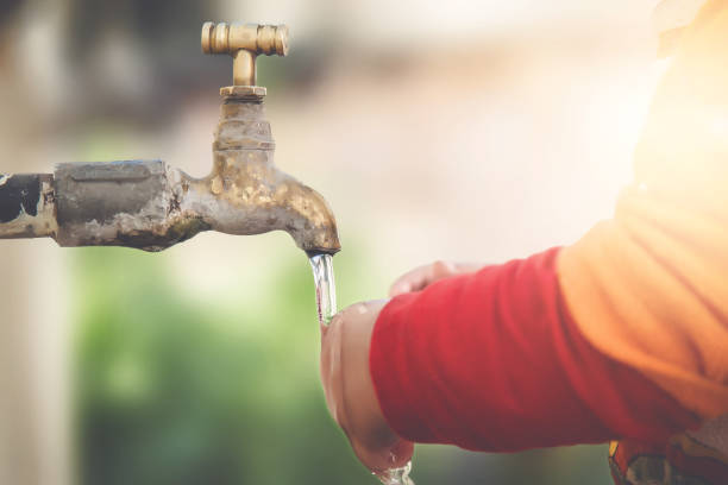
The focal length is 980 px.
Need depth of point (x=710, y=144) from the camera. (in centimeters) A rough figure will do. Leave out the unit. 28
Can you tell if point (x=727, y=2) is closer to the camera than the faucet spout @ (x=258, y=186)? yes
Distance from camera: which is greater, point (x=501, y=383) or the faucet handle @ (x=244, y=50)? faucet handle @ (x=244, y=50)
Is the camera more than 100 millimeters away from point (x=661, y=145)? yes
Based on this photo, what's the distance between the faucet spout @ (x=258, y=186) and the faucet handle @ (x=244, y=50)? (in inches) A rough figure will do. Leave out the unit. 2
